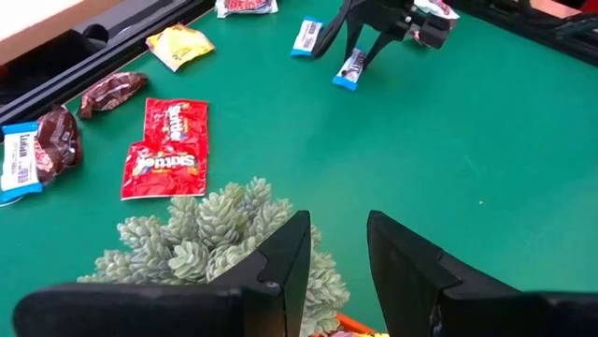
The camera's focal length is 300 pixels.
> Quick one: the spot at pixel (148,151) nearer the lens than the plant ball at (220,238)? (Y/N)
N.
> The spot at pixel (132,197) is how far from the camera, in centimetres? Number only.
30.1
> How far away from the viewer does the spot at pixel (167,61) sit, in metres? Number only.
0.405
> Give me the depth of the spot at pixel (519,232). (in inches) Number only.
13.1
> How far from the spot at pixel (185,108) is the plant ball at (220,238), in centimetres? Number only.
25.2
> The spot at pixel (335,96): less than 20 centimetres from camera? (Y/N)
N.
